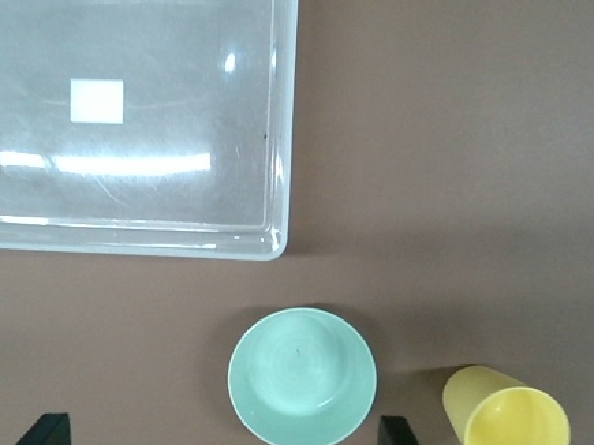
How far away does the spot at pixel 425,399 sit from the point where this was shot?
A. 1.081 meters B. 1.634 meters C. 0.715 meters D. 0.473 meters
D
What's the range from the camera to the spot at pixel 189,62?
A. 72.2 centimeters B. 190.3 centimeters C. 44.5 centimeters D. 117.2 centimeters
C
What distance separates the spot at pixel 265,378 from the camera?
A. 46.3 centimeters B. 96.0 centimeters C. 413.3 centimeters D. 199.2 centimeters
A
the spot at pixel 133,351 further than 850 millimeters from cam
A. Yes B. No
B
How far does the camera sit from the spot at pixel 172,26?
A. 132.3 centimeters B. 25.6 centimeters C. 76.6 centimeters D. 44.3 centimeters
D
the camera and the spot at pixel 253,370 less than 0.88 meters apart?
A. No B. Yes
B
